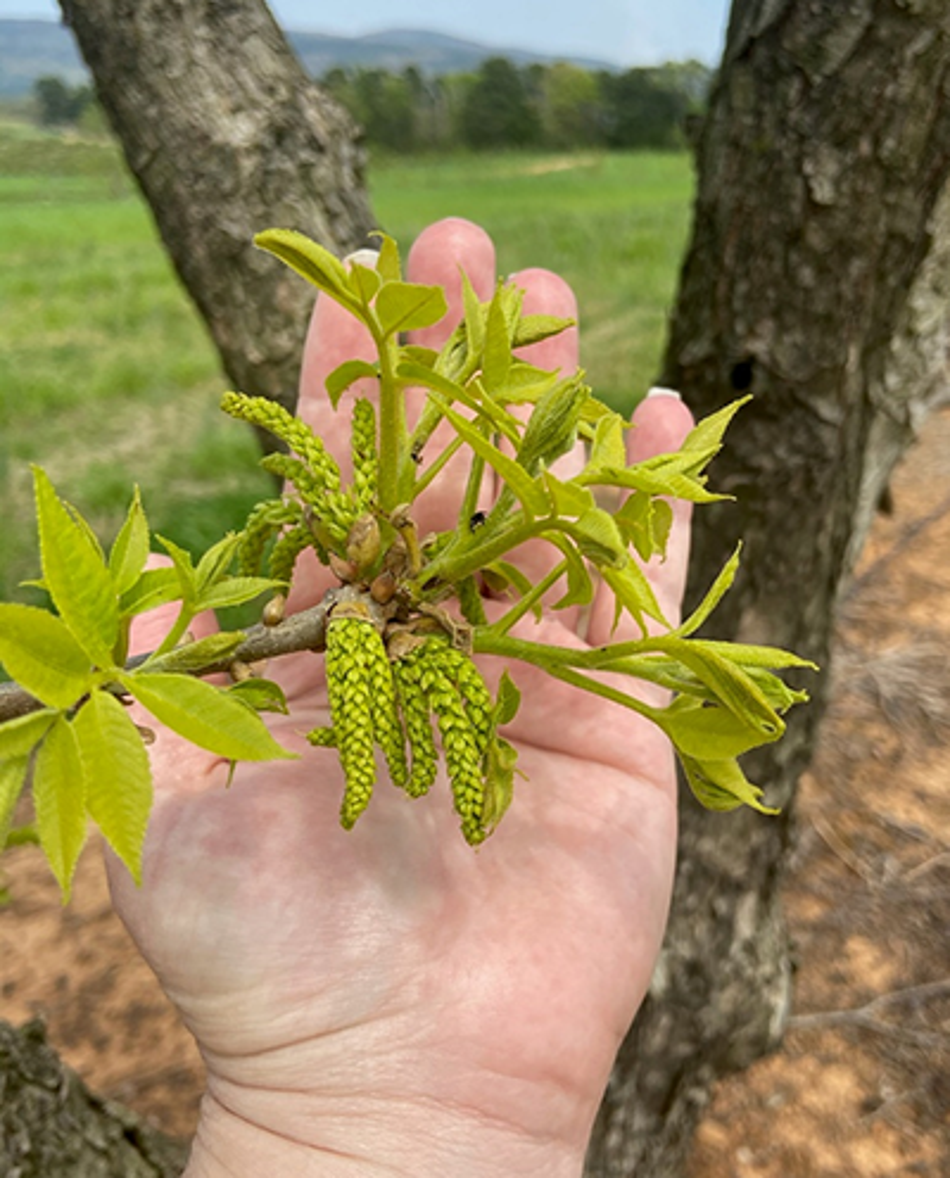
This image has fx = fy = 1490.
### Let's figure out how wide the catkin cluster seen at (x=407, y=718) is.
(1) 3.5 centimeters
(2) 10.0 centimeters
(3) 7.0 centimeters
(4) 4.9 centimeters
(1) 3.5 centimeters

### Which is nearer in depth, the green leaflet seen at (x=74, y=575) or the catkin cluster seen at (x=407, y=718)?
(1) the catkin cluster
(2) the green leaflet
(2) the green leaflet

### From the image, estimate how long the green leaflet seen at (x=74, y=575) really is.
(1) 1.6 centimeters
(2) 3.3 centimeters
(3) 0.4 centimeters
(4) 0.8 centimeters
(2) 3.3 centimeters

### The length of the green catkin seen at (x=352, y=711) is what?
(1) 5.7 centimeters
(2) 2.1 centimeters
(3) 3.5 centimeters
(3) 3.5 centimeters

